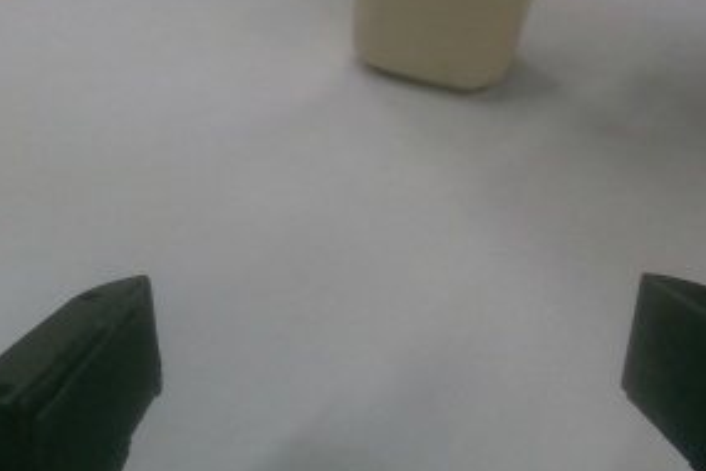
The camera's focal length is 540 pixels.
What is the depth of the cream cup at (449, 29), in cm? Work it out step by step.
True size ~ 8.0 cm
Edges: (353, 29), (521, 29)
Size in pixels = 521 - 353 = 168 px
Distance from the camera = focal length * true size / size in pixels = 540 * 8.0 / 168 = 25.7 cm
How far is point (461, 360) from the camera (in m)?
0.165
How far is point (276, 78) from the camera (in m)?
0.269
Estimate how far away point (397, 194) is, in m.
0.216
